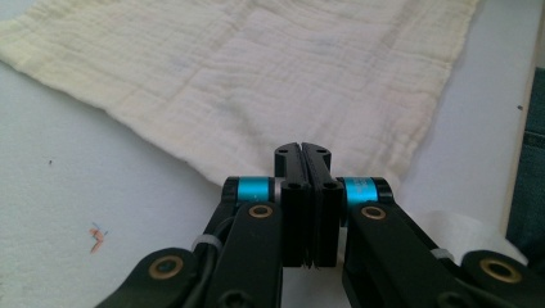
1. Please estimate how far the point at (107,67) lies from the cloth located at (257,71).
9.9 cm
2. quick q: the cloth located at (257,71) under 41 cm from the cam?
yes
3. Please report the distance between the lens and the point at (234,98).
16.5 cm
